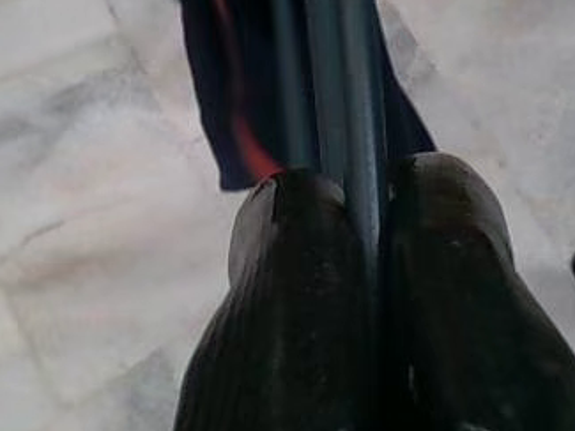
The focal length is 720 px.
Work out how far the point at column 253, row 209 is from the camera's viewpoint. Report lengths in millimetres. 86 millimetres
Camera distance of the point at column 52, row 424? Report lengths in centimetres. 84.7 centimetres
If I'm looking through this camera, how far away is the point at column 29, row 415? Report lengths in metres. 0.853 metres
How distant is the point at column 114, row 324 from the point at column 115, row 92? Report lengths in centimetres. 29.2 centimetres
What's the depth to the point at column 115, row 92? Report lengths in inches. 36.2 inches
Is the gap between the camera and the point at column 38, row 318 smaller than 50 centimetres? no
